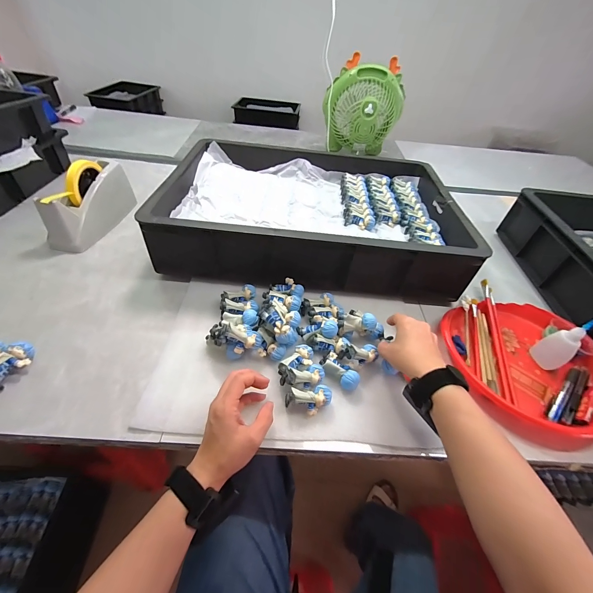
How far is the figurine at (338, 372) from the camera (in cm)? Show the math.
Opposite edges: (322, 357), (357, 386)
True size across the line of sight ~ 6.7 cm
Size in pixels = sqrt((357 - 322)**2 + (386 - 357)**2) = 45 px
Focal length ~ 290 px
Distance = focal length * true size / size in pixels = 290 * 6.7 / 45 = 43.2 cm
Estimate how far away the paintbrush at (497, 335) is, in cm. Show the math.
Opposite edges: (484, 279), (511, 403)
True size across the line of sight ~ 21.8 cm
Size in pixels = sqrt((511 - 484)**2 + (403 - 279)**2) = 127 px
Distance = focal length * true size / size in pixels = 290 * 21.8 / 127 = 49.8 cm
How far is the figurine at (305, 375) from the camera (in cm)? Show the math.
Opposite edges: (280, 374), (324, 376)
True size across the line of sight ~ 6.1 cm
Size in pixels = sqrt((324 - 280)**2 + (376 - 374)**2) = 44 px
Distance = focal length * true size / size in pixels = 290 * 6.1 / 44 = 40.2 cm
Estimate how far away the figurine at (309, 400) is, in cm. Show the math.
Opposite edges: (284, 402), (331, 399)
True size across the line of sight ~ 6.2 cm
Size in pixels = sqrt((331 - 284)**2 + (402 - 399)**2) = 47 px
Distance = focal length * true size / size in pixels = 290 * 6.2 / 47 = 38.3 cm
